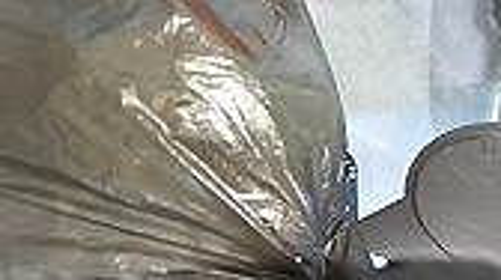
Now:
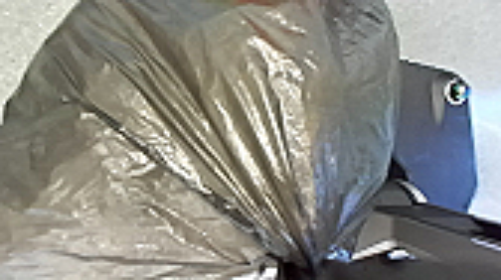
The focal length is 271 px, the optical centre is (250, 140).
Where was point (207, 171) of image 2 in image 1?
out of view
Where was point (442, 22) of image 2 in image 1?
[340, 84]
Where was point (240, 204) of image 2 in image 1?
out of view
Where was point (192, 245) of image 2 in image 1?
out of view
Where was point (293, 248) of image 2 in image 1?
out of view
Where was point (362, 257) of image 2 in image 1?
out of view
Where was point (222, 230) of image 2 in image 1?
out of view
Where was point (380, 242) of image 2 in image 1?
out of view
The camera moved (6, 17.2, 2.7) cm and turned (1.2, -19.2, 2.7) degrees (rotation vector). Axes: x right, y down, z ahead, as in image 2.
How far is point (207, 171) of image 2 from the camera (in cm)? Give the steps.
Match in image 1: out of view, so can't triangulate
Depth by eye ≈ 13.1 cm
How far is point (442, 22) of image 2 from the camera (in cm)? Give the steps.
Match in image 1: (340, 84)
Lens distortion: small
Corrected for the turn = (340, 84) rotated by (-1.2, 19.2, -2.7) degrees = (454, 72)
Shift in y = 72 - 22 = 50 px
Pixels from centre = 72 - 140 = -68 px
Depth = (focal length × move down - pixels from centre × move ahead) / shift = (271 × 17.2 - (-68) × 2.7) / 50 = (4661.2 - (-183.6)) / 50 = 4844.8 / 50 = 96.9 cm
